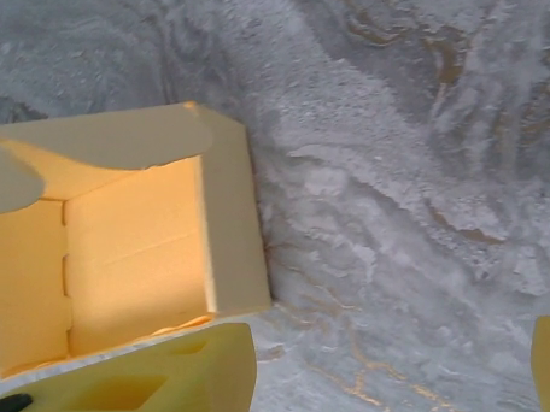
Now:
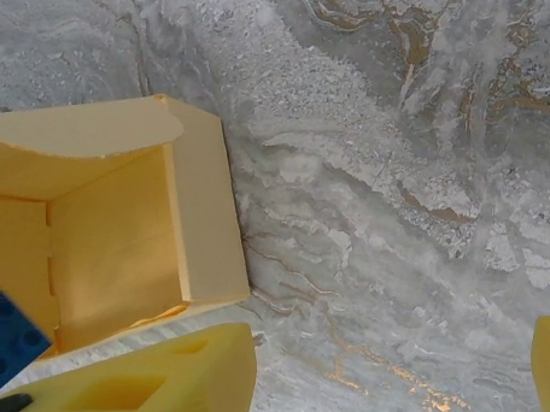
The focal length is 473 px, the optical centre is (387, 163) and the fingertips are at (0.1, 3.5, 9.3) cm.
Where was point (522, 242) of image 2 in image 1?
out of view
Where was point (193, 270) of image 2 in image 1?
[219, 281]
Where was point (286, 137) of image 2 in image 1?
[312, 149]
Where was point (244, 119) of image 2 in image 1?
[269, 129]
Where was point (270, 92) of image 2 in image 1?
[297, 102]
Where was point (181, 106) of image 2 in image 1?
[210, 115]
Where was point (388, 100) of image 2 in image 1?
[419, 118]
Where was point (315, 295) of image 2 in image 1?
[337, 310]
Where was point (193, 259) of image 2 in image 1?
[219, 270]
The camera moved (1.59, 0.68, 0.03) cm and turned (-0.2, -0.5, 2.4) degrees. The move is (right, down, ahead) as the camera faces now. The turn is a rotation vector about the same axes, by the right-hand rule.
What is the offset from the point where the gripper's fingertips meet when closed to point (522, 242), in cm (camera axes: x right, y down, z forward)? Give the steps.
Match in image 1: out of view, so can't triangulate
Depth ≈ 19.6 cm
Right of the camera = (x − centre x) × depth / focal length = (522 − 387) × 19.6 / 473 = 5.6 cm
Down from the camera = (y − centre y) × depth / focal length = (242 − 163) × 19.6 / 473 = 3.3 cm
Offset = (right, down, depth) − fingertips = (5.6, 3.3, 19.6) − (0.1, 3.5, 9.3) = (5.5, -0.2, 10.3) cm
Between the fingers? no
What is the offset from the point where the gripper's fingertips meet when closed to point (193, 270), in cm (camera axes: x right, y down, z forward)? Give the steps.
Match in image 1: (219, 281)
Lens distortion: small
Corrected for the turn = (219, 281) rotated by (0.2, 0.5, -2.4) degrees = (229, 286)
Parallax in x = 229 − 193 = 36 px
Pixels from centre = 229 − 387 = -158 px
Depth = (focal length × move right − pixels from centre × move ahead) / parallax = (473 × 1.59 − (-158) × 0.03) / 36 = (752.07 − (-4.74)) / 36 = 756.81 / 36 = 21.0 cm
Right of the camera = (x − centre x) × depth / focal length = (193 − 387) × 21.0 / 473 = -8.6 cm
Down from the camera = (y − centre y) × depth / focal length = (270 − 163) × 21.0 / 473 = 4.8 cm
Offset = (right, down, depth) − fingertips = (-8.6, 4.8, 21.0) − (0.1, 3.5, 9.3) = (-8.7, 1.3, 11.7) cm
Between the fingers? no
